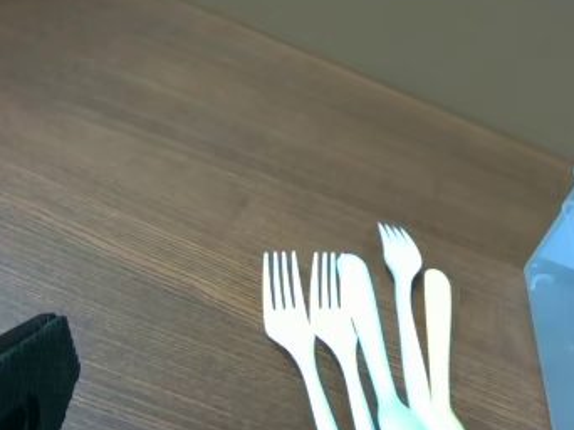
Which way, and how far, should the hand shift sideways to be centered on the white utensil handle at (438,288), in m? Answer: right by 0.069
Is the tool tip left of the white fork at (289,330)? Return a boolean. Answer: false
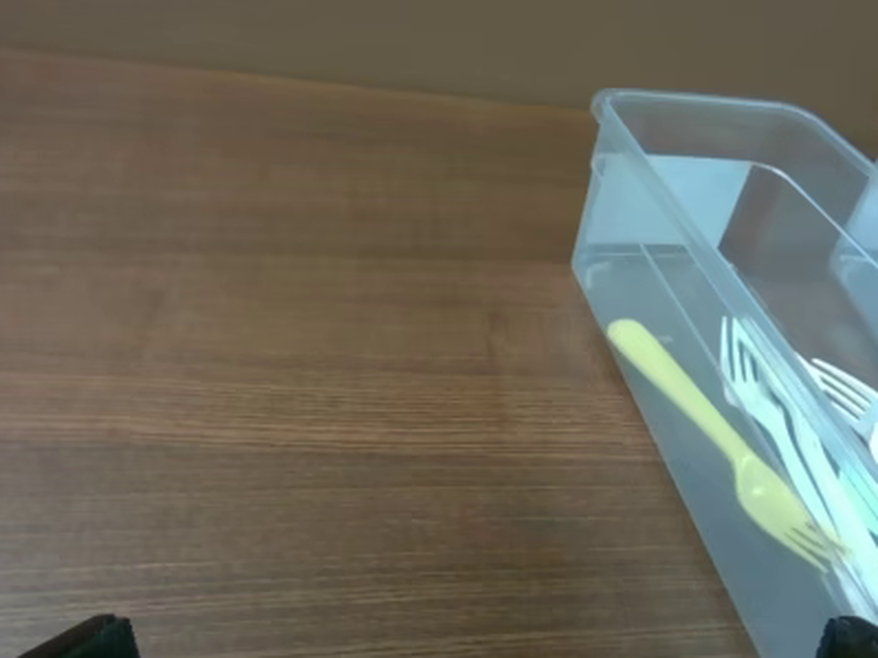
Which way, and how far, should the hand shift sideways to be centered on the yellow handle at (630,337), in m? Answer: right by 0.073
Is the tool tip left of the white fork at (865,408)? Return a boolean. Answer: true
